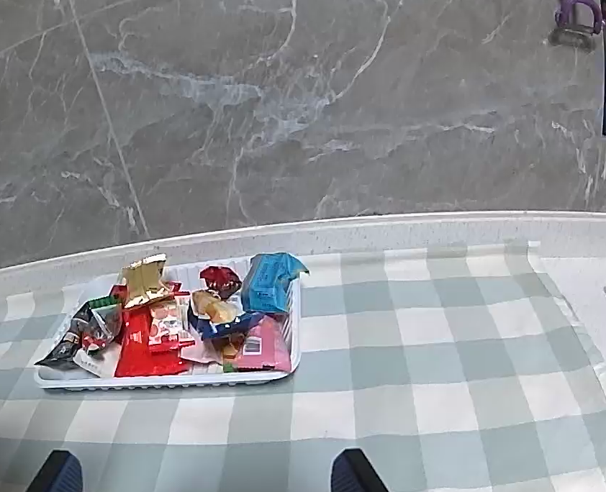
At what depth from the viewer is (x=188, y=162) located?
49.7 cm

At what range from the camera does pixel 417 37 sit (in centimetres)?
43.2

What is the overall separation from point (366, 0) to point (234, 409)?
43.0cm

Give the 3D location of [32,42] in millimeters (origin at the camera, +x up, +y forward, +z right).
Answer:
(257, 404, -287)

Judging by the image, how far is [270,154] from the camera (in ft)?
1.632

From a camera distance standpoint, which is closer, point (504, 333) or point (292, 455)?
point (292, 455)

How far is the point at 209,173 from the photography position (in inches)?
19.91

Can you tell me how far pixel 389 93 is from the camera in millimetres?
464

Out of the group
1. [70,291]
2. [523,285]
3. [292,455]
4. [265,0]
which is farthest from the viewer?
[70,291]

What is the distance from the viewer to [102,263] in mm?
543

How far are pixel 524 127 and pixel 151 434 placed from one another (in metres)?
0.532

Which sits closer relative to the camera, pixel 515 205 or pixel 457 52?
pixel 457 52

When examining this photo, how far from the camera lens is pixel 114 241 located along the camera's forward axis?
0.544m

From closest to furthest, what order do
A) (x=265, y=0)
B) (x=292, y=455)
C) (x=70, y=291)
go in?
(x=292, y=455)
(x=265, y=0)
(x=70, y=291)

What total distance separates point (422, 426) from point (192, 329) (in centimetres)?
23.8

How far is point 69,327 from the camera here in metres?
0.456

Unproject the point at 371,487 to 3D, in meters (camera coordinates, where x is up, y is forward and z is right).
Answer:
(-0.056, 0.094, 0.019)

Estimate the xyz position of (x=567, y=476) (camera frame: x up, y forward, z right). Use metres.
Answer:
(-0.163, 0.275, 0.226)

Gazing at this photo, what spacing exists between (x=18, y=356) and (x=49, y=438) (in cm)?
16.8

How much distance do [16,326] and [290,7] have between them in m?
0.539

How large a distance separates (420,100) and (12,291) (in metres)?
0.616

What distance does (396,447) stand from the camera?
0.320 meters
